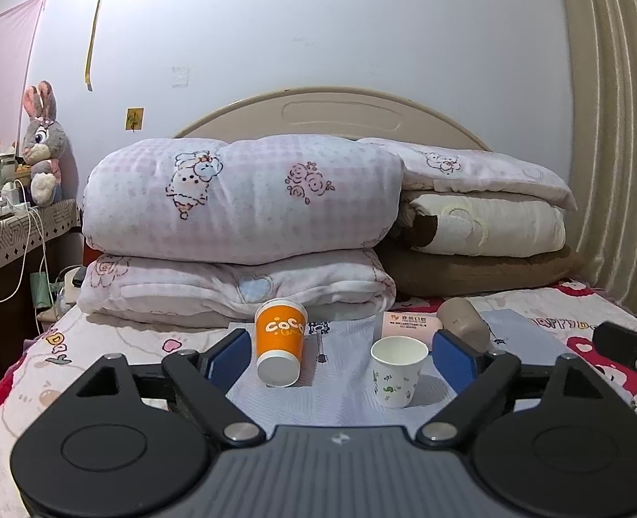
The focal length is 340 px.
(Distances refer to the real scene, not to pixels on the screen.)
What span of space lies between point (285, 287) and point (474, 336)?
0.336 meters

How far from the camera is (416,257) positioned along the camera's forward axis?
0.761 m

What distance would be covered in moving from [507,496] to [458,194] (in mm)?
793

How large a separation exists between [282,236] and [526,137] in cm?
118.2

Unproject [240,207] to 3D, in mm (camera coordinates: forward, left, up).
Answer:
(557, 132, 87)

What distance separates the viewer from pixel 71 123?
3.405 ft

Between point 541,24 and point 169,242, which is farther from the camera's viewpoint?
point 541,24

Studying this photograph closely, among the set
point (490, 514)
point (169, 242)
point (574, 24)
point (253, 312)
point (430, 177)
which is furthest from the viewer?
point (574, 24)

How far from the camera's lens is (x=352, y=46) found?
1031 mm

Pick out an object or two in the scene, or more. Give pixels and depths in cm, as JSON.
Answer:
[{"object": "orange cup", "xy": [280, 346], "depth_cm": 44.7}]

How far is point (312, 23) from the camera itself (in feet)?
3.274

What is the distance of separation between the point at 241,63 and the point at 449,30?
31.48 inches

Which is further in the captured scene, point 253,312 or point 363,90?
point 363,90

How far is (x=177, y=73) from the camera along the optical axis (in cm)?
102.7

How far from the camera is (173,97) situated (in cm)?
105.3

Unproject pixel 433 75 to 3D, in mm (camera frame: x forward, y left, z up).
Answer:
(1071, -420, 686)

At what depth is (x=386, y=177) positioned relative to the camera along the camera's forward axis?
599 mm

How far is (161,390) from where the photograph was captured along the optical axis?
9.0 centimetres
